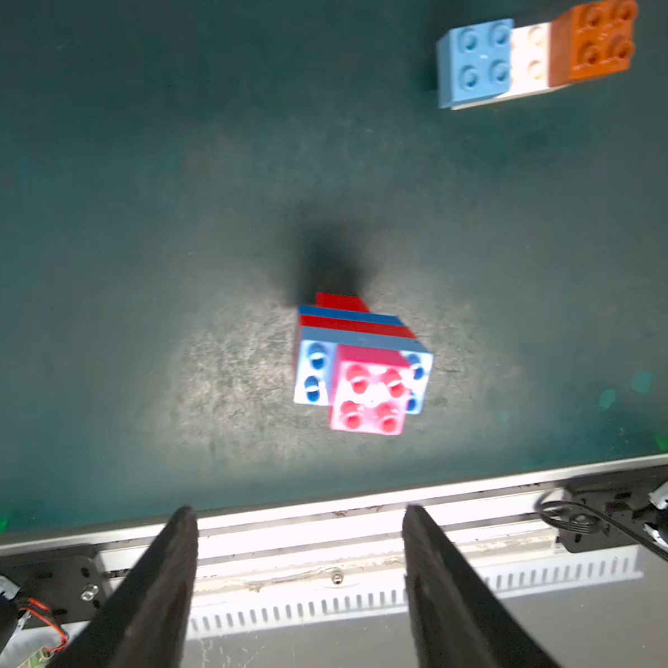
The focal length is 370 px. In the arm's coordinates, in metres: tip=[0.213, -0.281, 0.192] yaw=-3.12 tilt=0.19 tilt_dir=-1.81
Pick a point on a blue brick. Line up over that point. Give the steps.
Blue brick: pixel (472, 47)
Where the gripper would land: (290, 381)
Error right in the image ≈ 0.099 m
Error up in the image ≈ 0.152 m
Image right, in the arm's axes = (cos(yaw), sin(yaw)) = (cos(-3.12), sin(-3.12)) = (-1.000, -0.022)
Image up, in the arm's axes = (-sin(yaw), cos(yaw)) = (0.022, -1.000)
Move = error right * image right + error up * image up = 0.099 * (-1.000, -0.022) + 0.152 * (0.022, -1.000) = (-0.096, -0.154) m
Goal = tip + move = (0.213, -0.281) + (-0.096, -0.154) = (0.117, -0.435) m
Length of the move = sqrt((-0.096)^2 + (-0.154)^2) = 0.181 m
Lined up before the move (within 0.02 m)? 0.181 >= 0.02, so no
